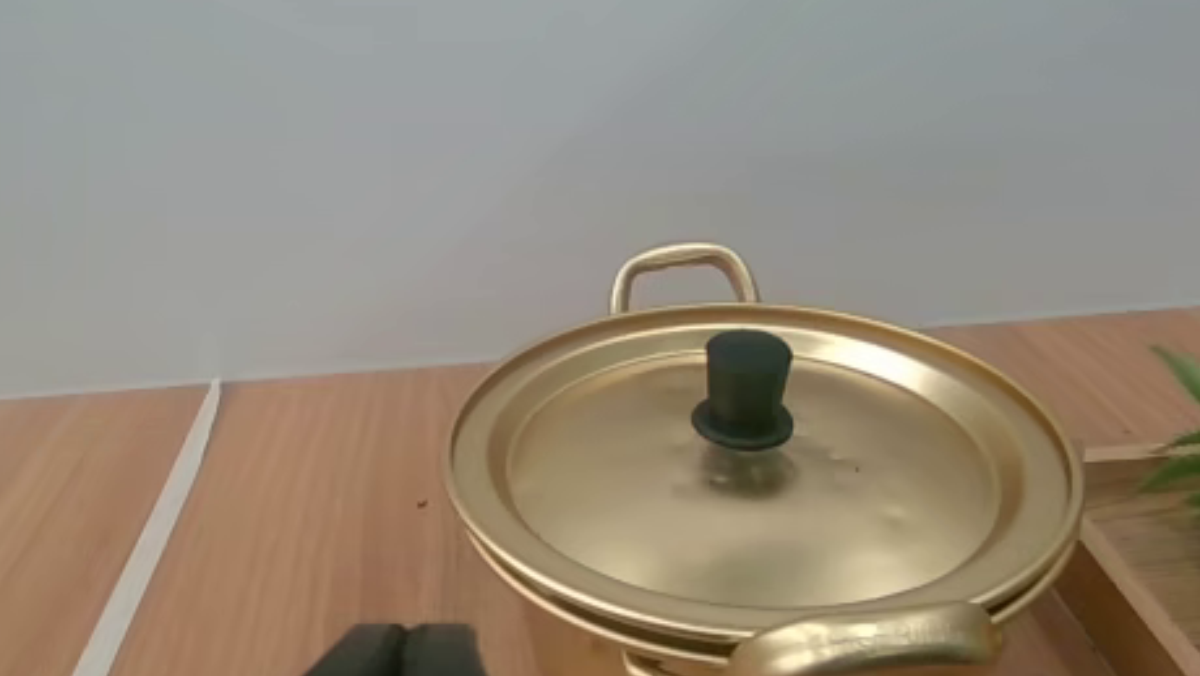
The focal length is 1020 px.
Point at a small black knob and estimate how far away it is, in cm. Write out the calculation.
Position in the image: (747, 364)
Endpoints: (742, 330), (742, 450)
Size in the image = 450 − 330 = 120 px
Actual size ≈ 3.2 cm
Depth = focal length × actual size / size in the image = 1020 × 3.2 / 120 = 27.2 cm
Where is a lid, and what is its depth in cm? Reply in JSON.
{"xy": [705, 473], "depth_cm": 26.8}
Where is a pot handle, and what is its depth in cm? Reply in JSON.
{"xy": [950, 635], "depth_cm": 19.9}
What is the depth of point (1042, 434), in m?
0.277
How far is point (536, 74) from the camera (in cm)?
43.2
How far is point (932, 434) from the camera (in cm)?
28.6
